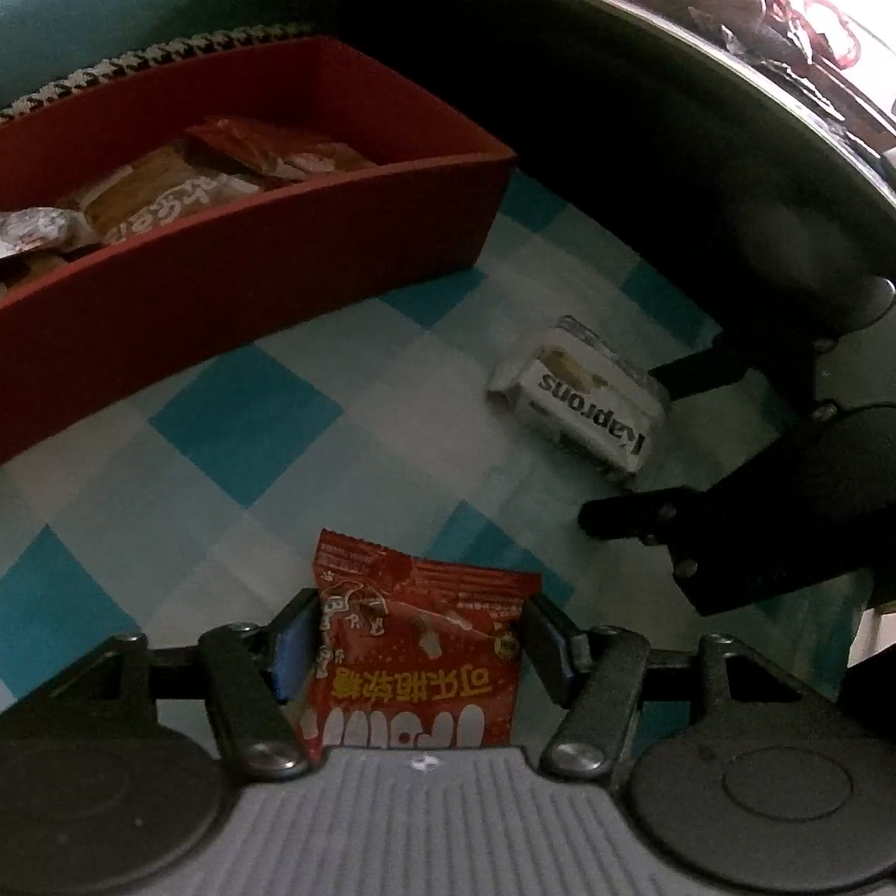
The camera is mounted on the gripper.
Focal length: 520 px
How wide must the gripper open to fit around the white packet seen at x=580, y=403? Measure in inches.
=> It's about 2.9 inches across.
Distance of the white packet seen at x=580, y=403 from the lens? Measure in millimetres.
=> It's about 200 millimetres away.
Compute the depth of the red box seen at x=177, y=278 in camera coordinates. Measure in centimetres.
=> The depth is 14.9 centimetres.
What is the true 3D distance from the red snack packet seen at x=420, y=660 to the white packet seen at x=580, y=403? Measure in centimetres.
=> Straight line: 12.1 centimetres.
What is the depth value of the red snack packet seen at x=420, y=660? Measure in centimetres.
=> Maybe 13.4 centimetres.
